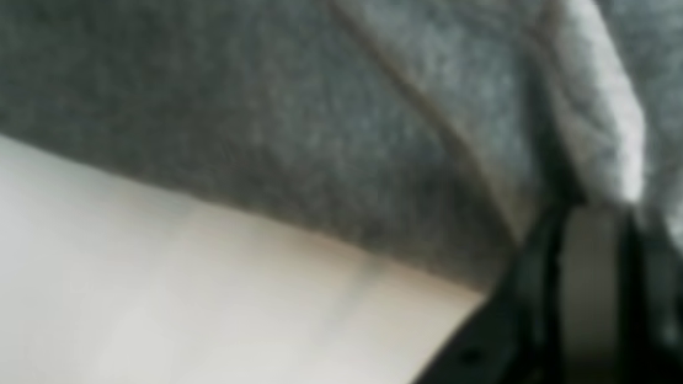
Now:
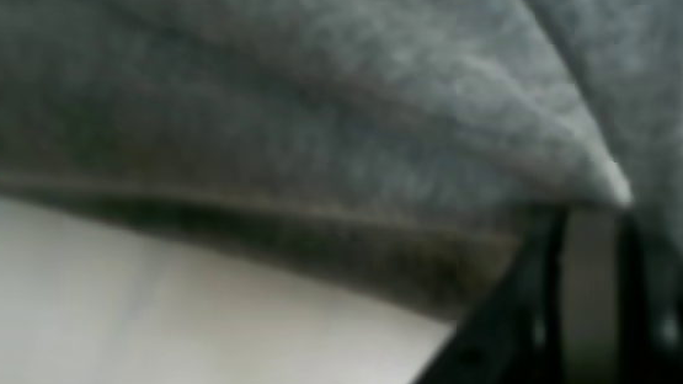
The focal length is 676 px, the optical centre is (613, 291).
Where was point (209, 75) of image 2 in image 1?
[398, 252]
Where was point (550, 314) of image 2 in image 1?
on the gripper
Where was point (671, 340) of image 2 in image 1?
on the gripper
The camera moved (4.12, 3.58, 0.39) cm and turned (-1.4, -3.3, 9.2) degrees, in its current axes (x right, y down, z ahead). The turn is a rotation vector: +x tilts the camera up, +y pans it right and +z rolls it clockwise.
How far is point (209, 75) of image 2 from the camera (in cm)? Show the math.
Match in image 1: (398, 252)
Lens distortion: small
With the camera's turn undone = (398, 252) rotated by (1.4, 3.3, -9.2) degrees = (435, 268)
Shift in x = 435 - 209 = 226 px
Pixels from centre = 435 - 613 = -178 px
Depth = (focal length · move right - pixels from centre · move ahead) / shift = (676 · 4.12 - (-178) · 0.39) / 226 = (2785.12 - (-69.42)) / 226 = 2854.54 / 226 = 12.6 cm
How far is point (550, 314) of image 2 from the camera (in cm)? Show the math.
Match in image 1: it moves with the camera, so can't triangulate
Depth ≈ 10.0 cm
